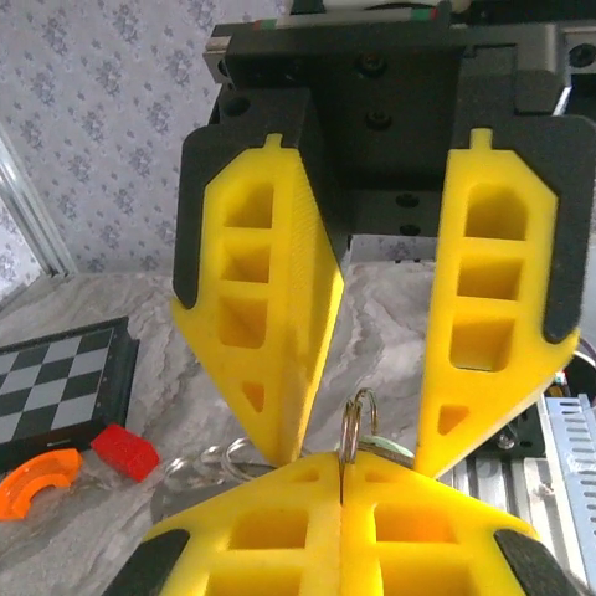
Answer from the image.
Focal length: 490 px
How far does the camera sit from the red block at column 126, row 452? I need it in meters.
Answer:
0.466 m
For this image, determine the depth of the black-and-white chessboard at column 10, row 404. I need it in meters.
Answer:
0.527 m
